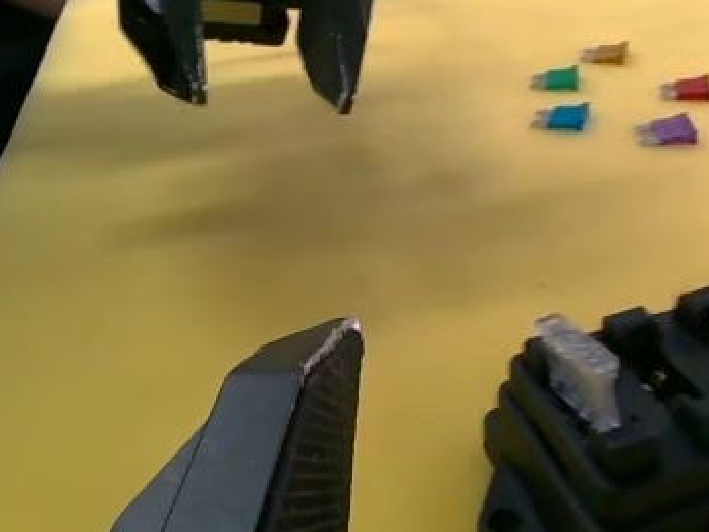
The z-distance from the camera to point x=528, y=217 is 22.2cm.
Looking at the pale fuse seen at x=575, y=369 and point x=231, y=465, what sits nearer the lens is point x=231, y=465.
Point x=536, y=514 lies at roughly 13.0cm from the camera.
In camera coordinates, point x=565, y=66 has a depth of 31.9cm.
